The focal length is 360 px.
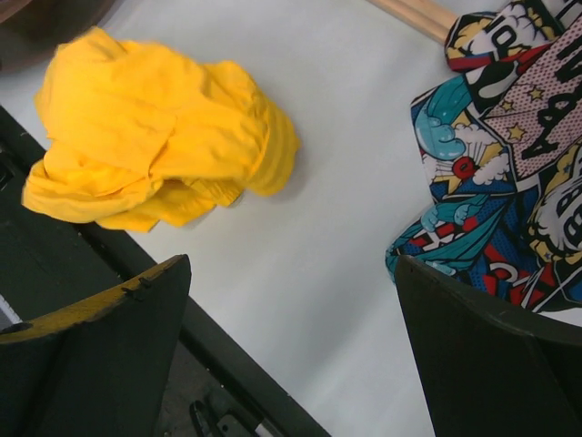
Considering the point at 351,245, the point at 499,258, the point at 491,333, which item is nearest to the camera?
the point at 491,333

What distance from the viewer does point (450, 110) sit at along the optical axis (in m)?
0.408

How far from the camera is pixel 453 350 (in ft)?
0.315

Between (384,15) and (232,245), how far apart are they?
0.347 meters

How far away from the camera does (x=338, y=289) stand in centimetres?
39.1

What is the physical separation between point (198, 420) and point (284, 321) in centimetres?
13.3

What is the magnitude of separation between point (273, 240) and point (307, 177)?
3.31 inches

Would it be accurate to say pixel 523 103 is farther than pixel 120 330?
Yes

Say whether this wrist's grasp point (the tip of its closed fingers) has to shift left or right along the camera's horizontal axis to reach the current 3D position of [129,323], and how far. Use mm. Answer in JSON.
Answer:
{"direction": "left", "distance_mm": 44}

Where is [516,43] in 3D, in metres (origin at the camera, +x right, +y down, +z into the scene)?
(0.226, -0.182, 0.360)

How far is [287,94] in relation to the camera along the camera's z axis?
445 mm

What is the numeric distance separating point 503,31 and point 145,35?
0.445 meters

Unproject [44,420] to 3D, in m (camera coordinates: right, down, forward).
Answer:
(-0.048, 0.038, 0.067)

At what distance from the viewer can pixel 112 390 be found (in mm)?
87

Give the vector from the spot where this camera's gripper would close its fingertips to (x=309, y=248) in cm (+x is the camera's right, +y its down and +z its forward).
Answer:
(1.8, 1.4, 25.4)

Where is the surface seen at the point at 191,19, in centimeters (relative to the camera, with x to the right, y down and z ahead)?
(-14.3, -27.7, 48.6)

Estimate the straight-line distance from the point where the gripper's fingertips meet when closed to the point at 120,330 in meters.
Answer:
0.074

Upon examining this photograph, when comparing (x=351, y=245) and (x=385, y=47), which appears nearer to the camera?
(x=351, y=245)

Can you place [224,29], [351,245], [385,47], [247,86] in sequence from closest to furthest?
[247,86], [351,245], [385,47], [224,29]

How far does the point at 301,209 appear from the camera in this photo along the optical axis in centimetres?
41.3

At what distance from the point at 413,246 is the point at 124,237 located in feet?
1.115

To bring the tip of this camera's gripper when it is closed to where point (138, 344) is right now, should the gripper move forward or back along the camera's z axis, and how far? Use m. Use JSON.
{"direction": "back", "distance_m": 0.048}

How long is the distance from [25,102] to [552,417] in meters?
0.635

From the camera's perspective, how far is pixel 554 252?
0.250 meters

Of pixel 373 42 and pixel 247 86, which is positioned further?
pixel 373 42

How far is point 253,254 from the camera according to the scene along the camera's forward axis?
1.344 ft

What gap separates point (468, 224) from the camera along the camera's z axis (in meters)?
0.362
